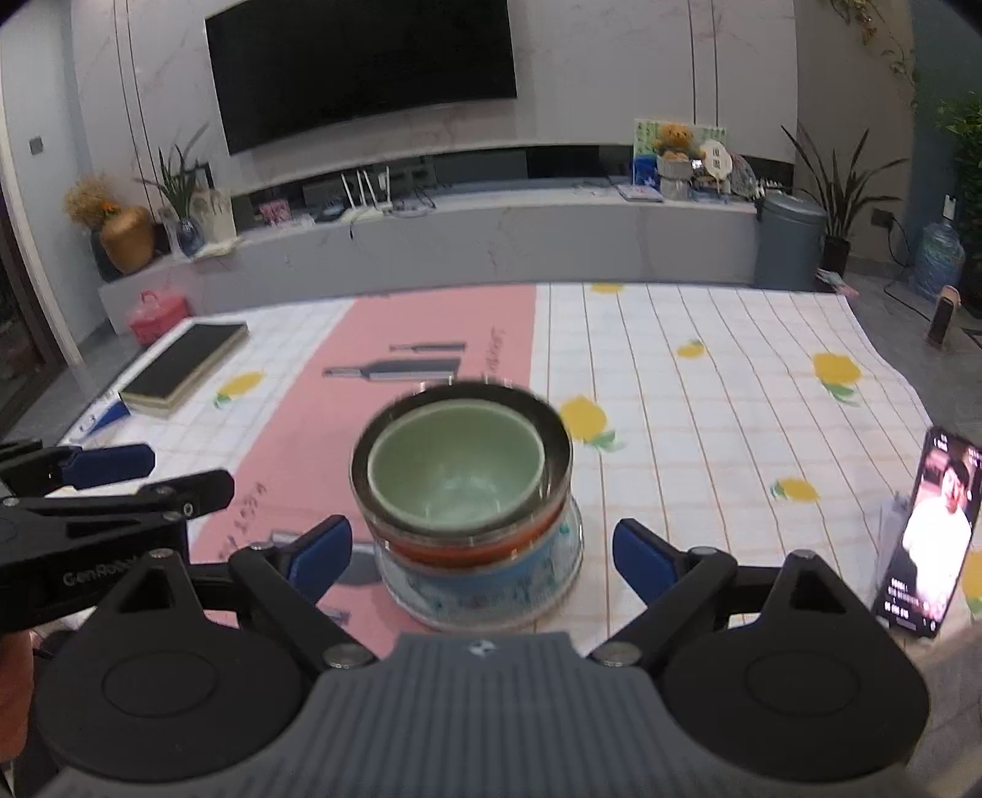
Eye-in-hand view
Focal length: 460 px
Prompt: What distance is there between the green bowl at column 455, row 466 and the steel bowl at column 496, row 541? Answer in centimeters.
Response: 7.6

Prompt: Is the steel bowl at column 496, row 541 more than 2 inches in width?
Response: Yes

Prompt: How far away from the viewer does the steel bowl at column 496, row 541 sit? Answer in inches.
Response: 8.8

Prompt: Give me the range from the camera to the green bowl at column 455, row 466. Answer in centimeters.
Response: 28.8

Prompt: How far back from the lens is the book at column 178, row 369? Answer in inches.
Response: 23.2

